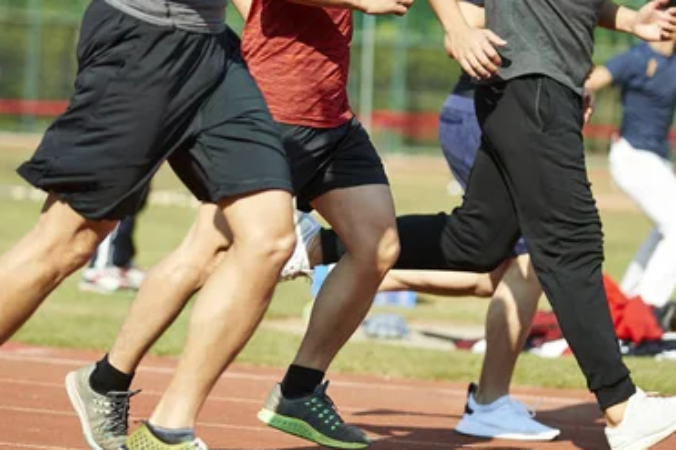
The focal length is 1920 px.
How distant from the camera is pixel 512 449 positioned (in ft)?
25.5

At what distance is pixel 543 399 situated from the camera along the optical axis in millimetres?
9524

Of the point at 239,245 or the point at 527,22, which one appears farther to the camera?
the point at 527,22

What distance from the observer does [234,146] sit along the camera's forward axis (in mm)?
5698

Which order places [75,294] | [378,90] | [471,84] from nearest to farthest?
[471,84] → [75,294] → [378,90]

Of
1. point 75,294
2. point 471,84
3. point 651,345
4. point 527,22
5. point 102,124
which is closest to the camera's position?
point 102,124

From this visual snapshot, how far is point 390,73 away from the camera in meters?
46.7

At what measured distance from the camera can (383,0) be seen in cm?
624

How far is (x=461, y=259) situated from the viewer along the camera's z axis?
7453mm

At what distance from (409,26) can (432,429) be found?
117 ft

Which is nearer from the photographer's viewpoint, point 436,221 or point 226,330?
point 226,330

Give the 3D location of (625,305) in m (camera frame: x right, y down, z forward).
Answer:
(1.74, 0.48, 11.59)

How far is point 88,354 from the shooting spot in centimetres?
1028

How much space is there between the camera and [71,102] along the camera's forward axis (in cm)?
566

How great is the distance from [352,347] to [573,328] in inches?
169

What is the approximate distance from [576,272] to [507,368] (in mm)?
991

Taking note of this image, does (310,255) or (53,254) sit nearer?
(53,254)

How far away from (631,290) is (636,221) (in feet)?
43.2

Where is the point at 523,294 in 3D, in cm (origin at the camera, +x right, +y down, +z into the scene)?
(78, 29, 808)

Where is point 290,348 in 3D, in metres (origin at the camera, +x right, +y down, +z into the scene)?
(-0.27, 0.71, 11.00)

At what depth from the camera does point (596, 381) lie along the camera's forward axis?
23.4 feet

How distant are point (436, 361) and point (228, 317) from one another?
204 inches

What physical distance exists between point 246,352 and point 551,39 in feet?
13.2
